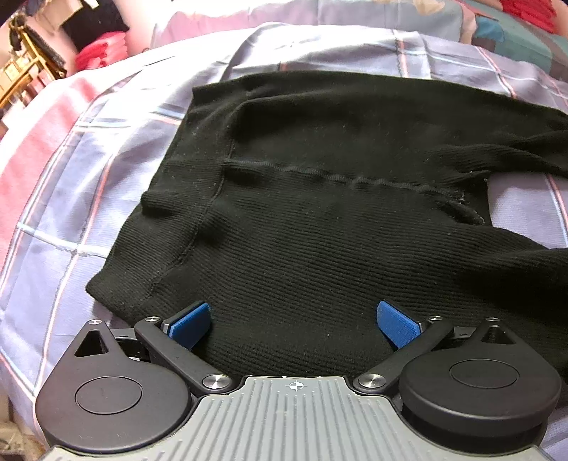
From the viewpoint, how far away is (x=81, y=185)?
9.30 inches

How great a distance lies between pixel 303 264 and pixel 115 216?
188 millimetres

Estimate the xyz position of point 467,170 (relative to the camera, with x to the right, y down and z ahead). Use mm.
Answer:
(145, -59, 184)

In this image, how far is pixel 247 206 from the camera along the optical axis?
0.647ft

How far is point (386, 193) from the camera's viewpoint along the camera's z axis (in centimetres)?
18.4

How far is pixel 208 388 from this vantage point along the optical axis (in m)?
0.060

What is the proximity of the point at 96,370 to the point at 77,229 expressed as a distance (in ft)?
0.789

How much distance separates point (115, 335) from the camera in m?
0.084

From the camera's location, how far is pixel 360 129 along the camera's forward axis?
0.719 ft

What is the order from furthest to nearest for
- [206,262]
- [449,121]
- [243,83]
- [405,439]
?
[243,83] > [449,121] > [206,262] > [405,439]

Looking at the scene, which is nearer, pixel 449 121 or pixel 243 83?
pixel 449 121

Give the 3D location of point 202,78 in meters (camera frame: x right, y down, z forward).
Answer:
(-0.117, -0.206, 0.278)

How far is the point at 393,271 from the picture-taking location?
150 mm

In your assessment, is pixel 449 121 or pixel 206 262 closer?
pixel 206 262

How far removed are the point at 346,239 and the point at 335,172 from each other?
0.200ft

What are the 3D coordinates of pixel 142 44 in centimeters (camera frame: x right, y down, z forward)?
(-109.5, -141.2, 127.9)

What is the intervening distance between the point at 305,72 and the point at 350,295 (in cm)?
24.5

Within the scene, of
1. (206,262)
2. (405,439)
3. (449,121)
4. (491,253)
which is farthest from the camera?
(449,121)

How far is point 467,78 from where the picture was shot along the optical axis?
243mm

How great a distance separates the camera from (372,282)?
5.96 inches

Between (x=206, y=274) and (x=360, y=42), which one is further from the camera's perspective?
(x=360, y=42)

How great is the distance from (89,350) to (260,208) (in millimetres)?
148

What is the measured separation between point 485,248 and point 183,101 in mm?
330
